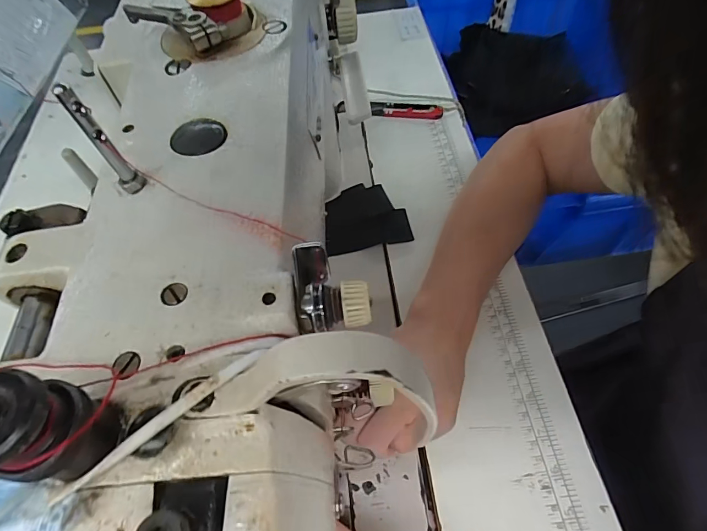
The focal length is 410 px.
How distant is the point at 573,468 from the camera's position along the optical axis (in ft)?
0.930

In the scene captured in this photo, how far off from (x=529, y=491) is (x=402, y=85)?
0.600 meters

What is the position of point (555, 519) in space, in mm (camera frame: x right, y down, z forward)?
(131, 164, 267)

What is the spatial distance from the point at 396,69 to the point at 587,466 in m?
0.577

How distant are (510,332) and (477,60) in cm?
62.0

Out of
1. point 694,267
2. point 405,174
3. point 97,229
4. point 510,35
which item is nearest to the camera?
point 97,229

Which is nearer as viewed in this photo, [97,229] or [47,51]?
[97,229]

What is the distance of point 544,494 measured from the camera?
0.901ft

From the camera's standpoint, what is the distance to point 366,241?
1.268ft

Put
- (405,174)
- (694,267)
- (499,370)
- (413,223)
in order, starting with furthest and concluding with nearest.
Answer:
1. (405,174)
2. (413,223)
3. (499,370)
4. (694,267)

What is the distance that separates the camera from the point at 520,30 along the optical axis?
0.852 metres

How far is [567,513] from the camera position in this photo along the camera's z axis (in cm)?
26.8

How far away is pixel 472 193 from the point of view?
1.170 ft

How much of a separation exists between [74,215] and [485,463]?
28.3cm

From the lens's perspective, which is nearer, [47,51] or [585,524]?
[585,524]

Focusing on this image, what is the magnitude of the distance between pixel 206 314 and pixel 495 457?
0.252m

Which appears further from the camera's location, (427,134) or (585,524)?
(427,134)

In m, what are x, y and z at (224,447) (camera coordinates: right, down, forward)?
(-0.031, 0.044, 0.099)

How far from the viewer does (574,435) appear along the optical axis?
29.5cm

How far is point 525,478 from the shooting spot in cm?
28.0

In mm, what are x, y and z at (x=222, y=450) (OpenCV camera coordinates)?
(-31, 44, 98)

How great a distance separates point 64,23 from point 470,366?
2.002 ft

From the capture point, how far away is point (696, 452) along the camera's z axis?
26.0 centimetres
